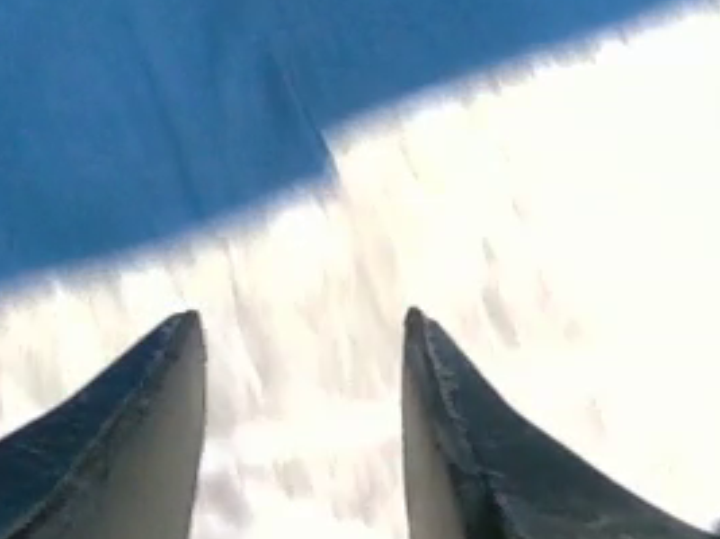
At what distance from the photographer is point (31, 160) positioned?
0.188 metres

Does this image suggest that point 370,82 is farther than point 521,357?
No

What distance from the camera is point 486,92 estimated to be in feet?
0.765

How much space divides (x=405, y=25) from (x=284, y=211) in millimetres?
46

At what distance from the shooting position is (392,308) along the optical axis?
24.2 centimetres

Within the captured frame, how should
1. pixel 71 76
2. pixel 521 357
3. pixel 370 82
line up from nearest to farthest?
pixel 71 76
pixel 370 82
pixel 521 357

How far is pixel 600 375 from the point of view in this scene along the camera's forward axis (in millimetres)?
276

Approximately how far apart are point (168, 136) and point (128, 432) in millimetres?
107

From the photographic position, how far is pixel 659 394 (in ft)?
0.946

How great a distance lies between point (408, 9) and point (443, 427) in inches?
5.06

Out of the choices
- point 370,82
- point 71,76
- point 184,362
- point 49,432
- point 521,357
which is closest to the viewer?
point 49,432

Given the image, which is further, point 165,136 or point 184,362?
point 165,136

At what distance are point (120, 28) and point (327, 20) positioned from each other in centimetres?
4.1

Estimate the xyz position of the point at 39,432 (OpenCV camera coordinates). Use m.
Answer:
(-0.031, 0.015, 0.101)

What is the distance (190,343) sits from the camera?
5.54 inches

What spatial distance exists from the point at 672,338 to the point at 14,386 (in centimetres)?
16.8

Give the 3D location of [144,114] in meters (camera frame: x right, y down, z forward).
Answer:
(-0.040, -0.029, 0.195)

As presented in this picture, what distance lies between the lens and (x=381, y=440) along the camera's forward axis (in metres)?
0.253

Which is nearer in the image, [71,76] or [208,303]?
[71,76]

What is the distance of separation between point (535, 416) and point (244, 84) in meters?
0.121

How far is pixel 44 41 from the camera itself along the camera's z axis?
0.182 metres

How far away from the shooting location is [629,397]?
0.284m

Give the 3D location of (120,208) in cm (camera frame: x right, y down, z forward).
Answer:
(-4.6, -1.2, 20.0)
